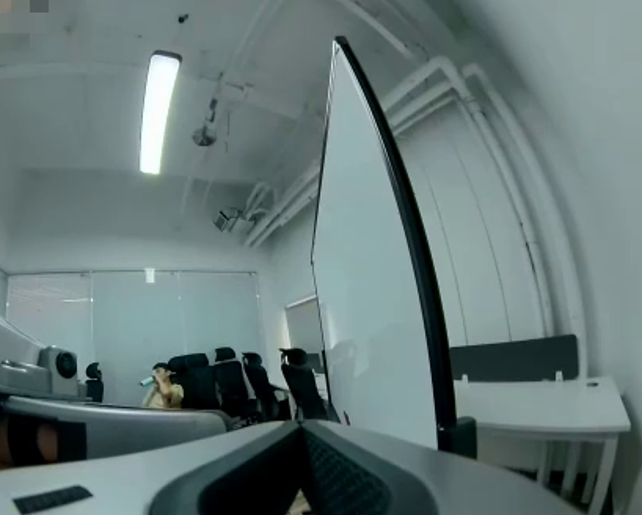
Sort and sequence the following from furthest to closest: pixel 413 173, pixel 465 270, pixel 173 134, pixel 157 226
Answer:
pixel 157 226, pixel 173 134, pixel 413 173, pixel 465 270

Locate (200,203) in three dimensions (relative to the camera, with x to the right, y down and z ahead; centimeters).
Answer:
(-177.8, -86.7, 333.8)

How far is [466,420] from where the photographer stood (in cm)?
17.8

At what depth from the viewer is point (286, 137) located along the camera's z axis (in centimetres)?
273.9

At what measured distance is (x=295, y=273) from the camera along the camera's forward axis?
331.8cm

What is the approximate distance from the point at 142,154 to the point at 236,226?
6.177ft

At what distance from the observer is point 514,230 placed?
4.163ft

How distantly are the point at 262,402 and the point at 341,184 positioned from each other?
2282 millimetres

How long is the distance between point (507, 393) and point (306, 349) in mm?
2447

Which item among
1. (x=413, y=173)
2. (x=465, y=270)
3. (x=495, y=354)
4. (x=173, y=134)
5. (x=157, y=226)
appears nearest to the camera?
(x=495, y=354)

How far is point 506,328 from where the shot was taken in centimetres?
124.3

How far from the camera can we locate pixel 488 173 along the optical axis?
1421 millimetres

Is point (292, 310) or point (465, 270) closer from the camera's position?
point (465, 270)

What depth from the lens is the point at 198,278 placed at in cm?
300.6

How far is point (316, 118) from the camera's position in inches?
95.72

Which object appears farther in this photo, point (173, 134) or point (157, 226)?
point (157, 226)

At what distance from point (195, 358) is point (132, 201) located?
7.673 ft

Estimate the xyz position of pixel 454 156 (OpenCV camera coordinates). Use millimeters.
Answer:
(962, -761, 1625)

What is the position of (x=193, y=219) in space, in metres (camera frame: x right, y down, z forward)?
(-1.829, -0.618, 3.231)

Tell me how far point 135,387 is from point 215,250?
83.99 inches

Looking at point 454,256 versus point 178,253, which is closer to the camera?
point 454,256

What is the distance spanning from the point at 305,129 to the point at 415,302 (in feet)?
9.346

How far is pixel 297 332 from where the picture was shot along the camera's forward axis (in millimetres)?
3263
